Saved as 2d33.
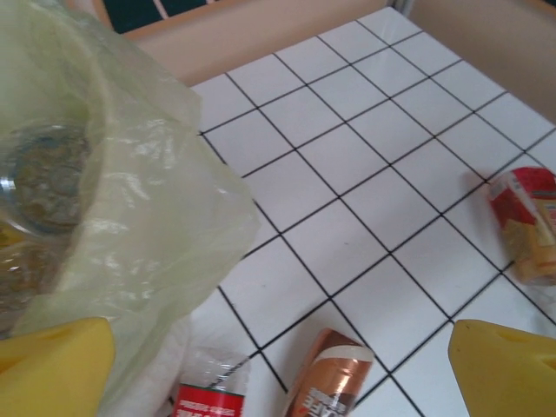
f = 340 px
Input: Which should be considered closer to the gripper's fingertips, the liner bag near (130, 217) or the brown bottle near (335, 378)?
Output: The liner bag.
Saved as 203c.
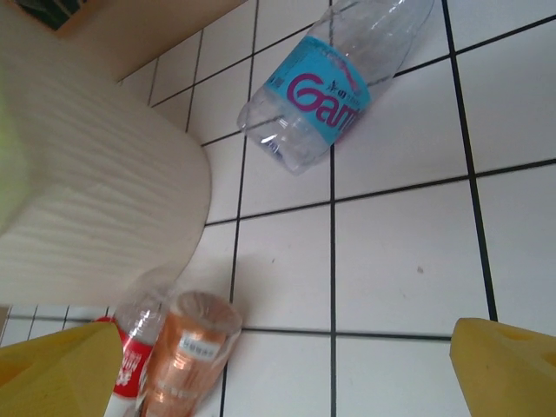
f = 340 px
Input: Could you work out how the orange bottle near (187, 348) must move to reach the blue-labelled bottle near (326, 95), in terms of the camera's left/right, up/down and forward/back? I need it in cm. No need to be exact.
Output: Right: 10 centimeters, then up: 17 centimeters, then back: 0 centimeters.
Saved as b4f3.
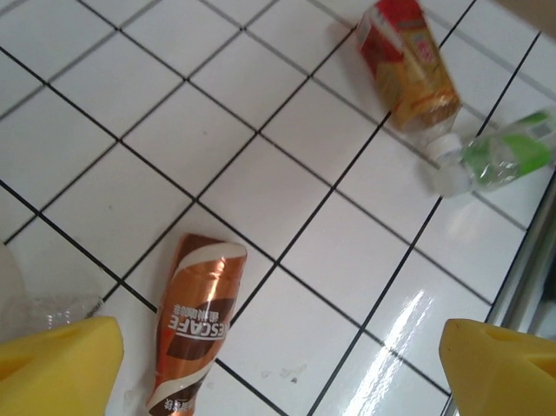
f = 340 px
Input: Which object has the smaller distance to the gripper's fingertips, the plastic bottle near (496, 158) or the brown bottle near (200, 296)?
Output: The brown bottle.
